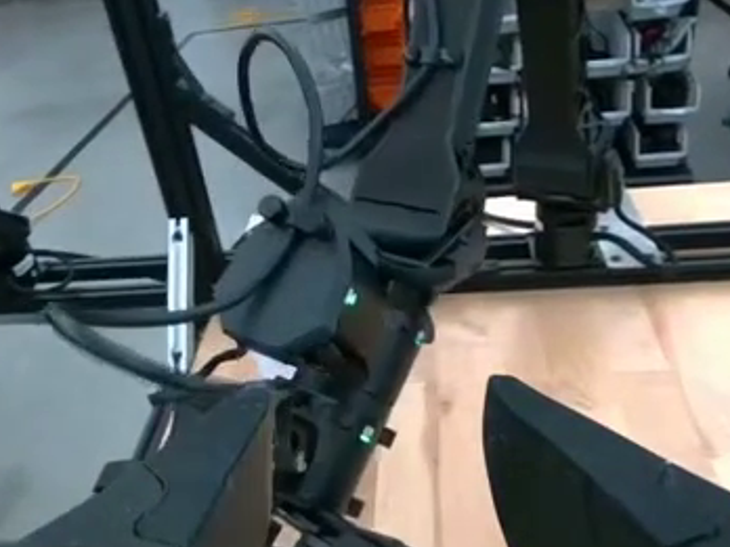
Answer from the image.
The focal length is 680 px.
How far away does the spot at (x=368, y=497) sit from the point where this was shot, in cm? 49.3 centimeters
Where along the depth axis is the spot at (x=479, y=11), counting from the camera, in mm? 365 millimeters
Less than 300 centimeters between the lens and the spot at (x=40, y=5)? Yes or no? no
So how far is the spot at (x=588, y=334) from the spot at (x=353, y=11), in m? 2.232 meters
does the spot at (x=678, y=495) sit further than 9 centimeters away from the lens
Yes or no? no
